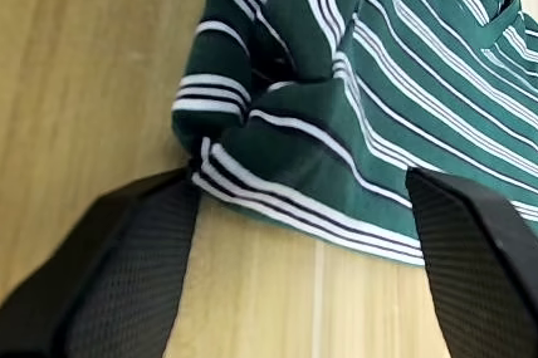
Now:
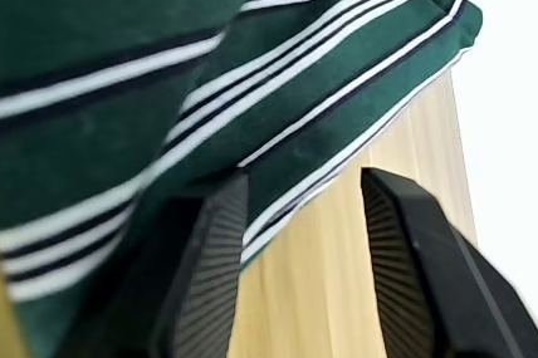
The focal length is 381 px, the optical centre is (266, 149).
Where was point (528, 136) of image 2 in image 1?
out of view
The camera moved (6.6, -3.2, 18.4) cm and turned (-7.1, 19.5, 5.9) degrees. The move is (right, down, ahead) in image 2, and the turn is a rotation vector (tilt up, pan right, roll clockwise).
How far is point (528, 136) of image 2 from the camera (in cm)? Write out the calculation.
Match in image 1: out of view, so can't triangulate
Depth ≈ 53.5 cm
